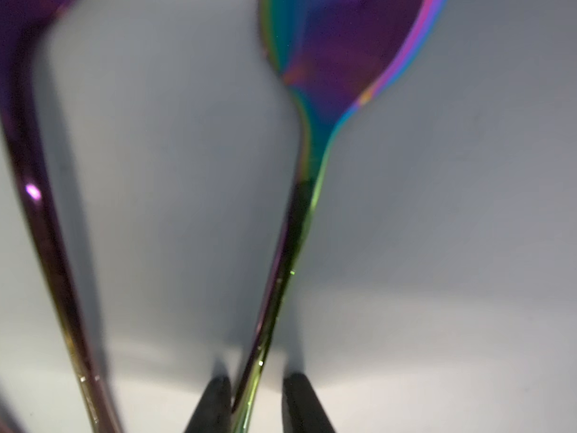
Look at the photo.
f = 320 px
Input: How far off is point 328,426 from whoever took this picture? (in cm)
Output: It's roughly 7.4 cm from the lens.
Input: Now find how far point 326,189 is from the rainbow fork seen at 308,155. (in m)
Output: Around 0.008 m, point to point.
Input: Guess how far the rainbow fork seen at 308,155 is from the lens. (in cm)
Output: I'd say 5.7 cm.
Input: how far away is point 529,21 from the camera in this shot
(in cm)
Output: It's 5.3 cm away.
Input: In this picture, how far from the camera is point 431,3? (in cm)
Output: Around 4.8 cm.
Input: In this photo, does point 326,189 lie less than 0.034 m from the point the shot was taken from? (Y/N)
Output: N
